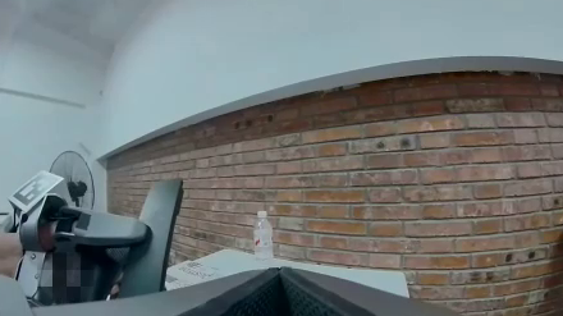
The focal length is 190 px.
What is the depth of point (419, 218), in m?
0.56
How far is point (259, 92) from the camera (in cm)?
72.6
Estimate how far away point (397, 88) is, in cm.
61.0
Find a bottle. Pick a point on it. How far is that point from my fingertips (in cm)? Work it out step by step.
Where the fingertips would meet: at (266, 265), depth ≈ 10.7 cm
Bottle: at (261, 244), depth ≈ 66.1 cm
Ahead = object depth - fingertip depth = 66.1 - 10.7 = 55.4 cm
Right of the fingertips ≈ -5.2 cm
Down from the fingertips ≈ 19.8 cm
Total distance = √(ahead² + right² + down²) = √(55.4² + (-5.2)² + 19.8²) = 59.1 cm
